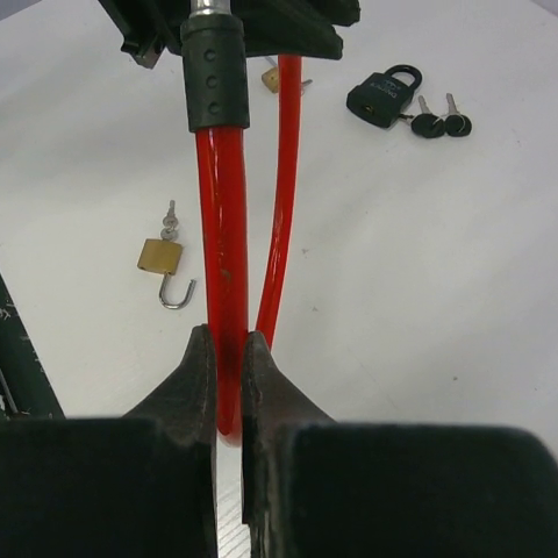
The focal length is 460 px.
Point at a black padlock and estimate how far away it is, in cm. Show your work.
Pixel: (379, 99)
Edges: (368, 78), (406, 107)
Size in the image = sqrt((406 - 368)^2 + (107 - 78)^2) = 48 px
Physical size ≈ 5.3 cm
Distance = focal length * physical size / size in the image = 460 * 5.3 / 48 = 50.8 cm
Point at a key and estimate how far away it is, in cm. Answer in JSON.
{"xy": [429, 127], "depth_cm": 47.5}
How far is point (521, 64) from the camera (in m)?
0.510
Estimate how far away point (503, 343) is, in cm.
38.1
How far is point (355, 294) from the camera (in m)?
0.415
